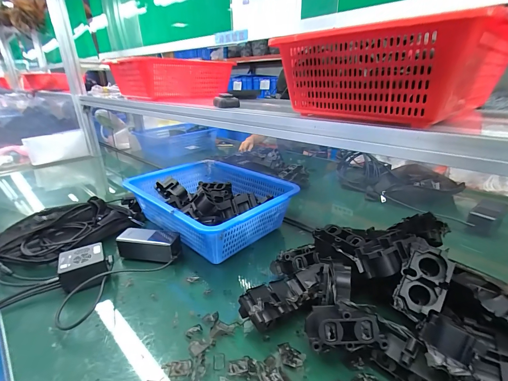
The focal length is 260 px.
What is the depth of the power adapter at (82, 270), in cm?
52.2
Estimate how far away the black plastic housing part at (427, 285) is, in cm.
38.5
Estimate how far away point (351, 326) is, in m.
0.339
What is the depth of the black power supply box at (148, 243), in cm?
59.6
